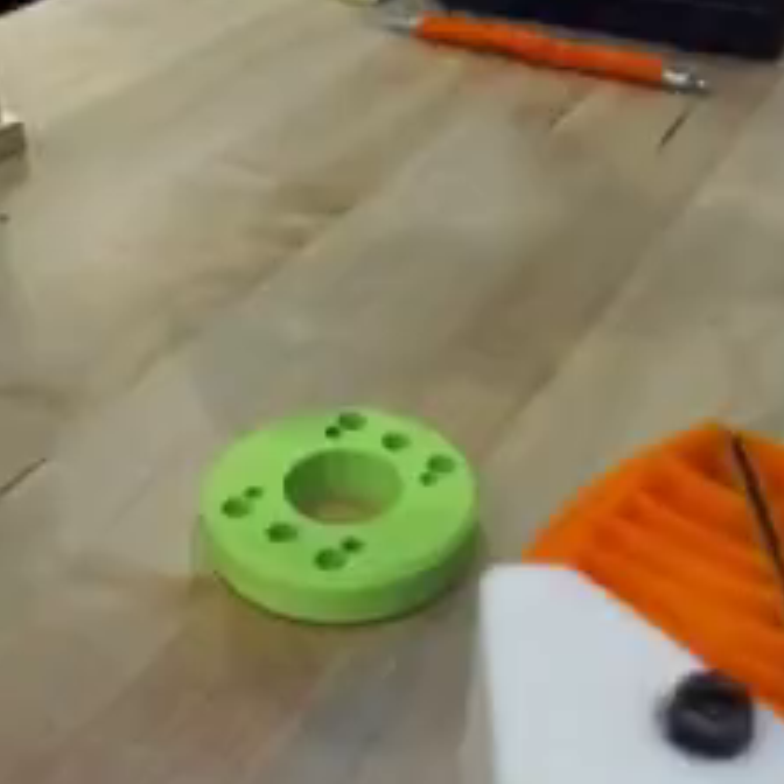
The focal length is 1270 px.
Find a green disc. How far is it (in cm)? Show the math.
Position in the image: (341, 491)
Endpoints: (201, 516), (474, 516)
Apparent size = 474 - 201 = 273 px
Real size ~ 8.6 cm
Distance from the camera = focal length * real size / apparent size = 1270 * 8.6 / 273 = 40.0 cm
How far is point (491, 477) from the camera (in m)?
0.448
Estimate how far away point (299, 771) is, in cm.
34.7
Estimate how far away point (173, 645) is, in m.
0.383
